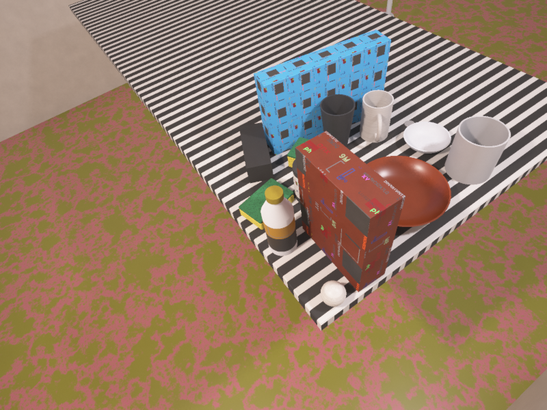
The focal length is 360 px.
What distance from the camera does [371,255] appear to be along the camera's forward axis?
0.543 m

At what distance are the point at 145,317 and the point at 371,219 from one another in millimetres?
1430

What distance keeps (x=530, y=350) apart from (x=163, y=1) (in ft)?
6.518

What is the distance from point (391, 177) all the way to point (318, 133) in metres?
0.206

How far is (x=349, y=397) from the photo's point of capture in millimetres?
1323

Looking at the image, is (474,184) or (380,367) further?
(380,367)

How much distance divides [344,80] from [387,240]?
1.330ft

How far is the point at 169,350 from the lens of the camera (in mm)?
1505

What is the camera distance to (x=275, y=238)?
2.099 feet

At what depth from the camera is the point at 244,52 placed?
3.818ft

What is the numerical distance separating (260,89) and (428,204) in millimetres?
408

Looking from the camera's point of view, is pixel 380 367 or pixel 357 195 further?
pixel 380 367

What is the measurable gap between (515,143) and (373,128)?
0.310 m

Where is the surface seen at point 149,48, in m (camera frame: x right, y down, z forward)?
(-0.432, -0.544, 1.256)

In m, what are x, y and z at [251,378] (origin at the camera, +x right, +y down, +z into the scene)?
(-0.086, 0.674, 1.403)

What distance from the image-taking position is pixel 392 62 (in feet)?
3.395

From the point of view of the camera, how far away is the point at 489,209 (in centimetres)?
174.4

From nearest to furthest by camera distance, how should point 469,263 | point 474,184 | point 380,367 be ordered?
point 474,184
point 380,367
point 469,263

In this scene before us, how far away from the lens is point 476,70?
968mm

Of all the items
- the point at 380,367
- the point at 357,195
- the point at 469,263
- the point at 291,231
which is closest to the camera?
the point at 357,195

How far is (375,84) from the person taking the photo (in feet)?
2.716

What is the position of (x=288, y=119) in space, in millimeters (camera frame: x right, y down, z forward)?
(34, -189, 794)

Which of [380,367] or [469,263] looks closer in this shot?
[380,367]
